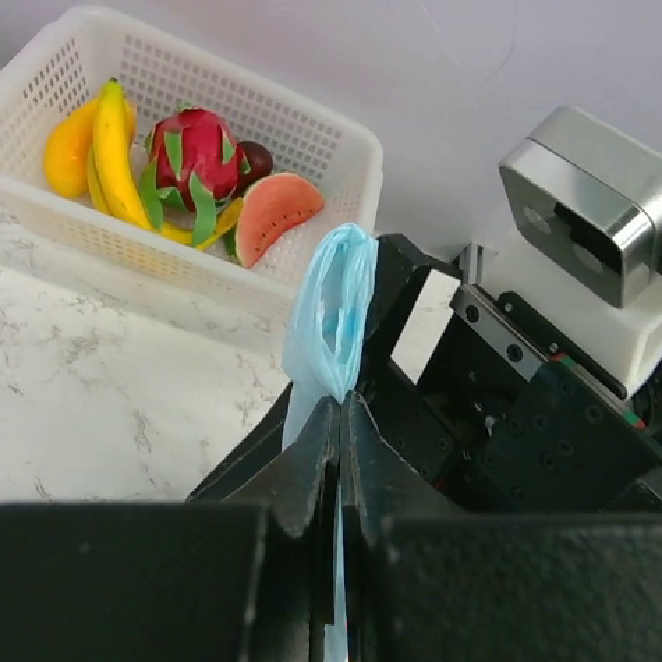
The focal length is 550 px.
how much distance between gripper fingers and the pink-red dragon fruit
(in centimeters) Roughly is fine. Reply in plain English.

Around 44 cm, I'd say.

In a straight line, how far is the plastic bag seen at [326, 326] from the fingertips, in centimeters? Roughly is fine. Reply in plain English.

Approximately 2 cm.

